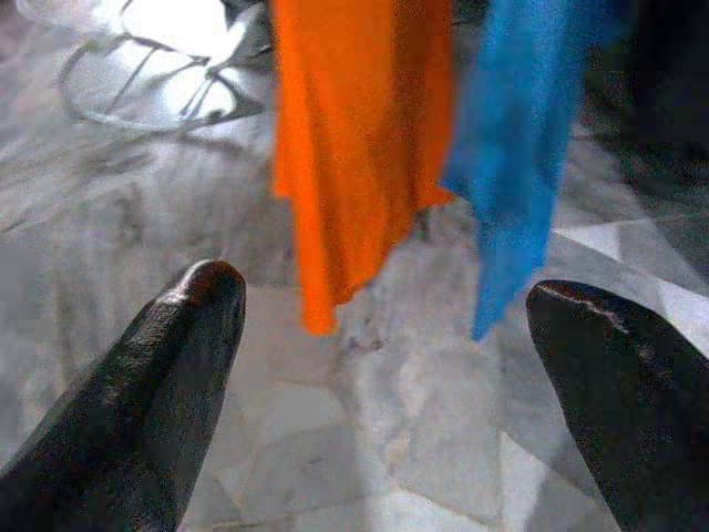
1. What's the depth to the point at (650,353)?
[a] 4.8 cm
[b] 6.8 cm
b
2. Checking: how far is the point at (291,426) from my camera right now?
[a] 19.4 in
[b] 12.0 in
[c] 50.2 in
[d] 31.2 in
d
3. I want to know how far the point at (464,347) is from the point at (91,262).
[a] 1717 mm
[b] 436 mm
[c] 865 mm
c
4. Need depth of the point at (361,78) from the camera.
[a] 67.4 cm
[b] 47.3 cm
b
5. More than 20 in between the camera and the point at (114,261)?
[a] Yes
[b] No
a
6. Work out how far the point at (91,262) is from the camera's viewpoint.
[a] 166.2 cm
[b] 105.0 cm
b
